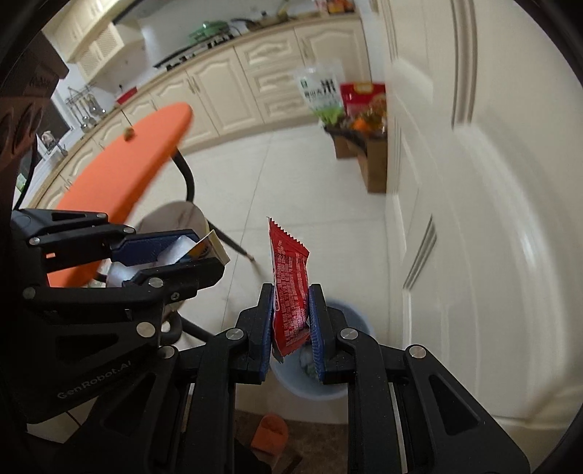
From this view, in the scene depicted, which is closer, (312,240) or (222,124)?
(312,240)

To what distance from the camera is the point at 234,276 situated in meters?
0.957

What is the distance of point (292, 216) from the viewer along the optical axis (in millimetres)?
1070

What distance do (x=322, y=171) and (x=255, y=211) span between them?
0.424 m

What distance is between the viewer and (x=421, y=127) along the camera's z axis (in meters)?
0.270

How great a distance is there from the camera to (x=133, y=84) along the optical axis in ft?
5.345

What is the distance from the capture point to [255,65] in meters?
1.195

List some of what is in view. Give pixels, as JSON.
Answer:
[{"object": "door", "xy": [492, 182]}, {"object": "bin", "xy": [350, 317]}]

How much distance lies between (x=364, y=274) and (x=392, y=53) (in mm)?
725

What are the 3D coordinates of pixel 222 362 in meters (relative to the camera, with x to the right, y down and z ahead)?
(-0.021, 0.042, 0.062)

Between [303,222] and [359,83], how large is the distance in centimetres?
77.1

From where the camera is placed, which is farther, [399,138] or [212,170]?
[212,170]

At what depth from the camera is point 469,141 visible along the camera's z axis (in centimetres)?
13.9

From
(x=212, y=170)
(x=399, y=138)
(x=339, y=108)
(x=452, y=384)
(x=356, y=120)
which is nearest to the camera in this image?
(x=452, y=384)

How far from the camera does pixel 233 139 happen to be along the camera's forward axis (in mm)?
1726

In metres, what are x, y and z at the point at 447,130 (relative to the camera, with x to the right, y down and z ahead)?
(0.173, -0.113, 0.182)

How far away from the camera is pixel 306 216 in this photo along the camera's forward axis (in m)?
1.042

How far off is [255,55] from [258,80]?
0.198 m
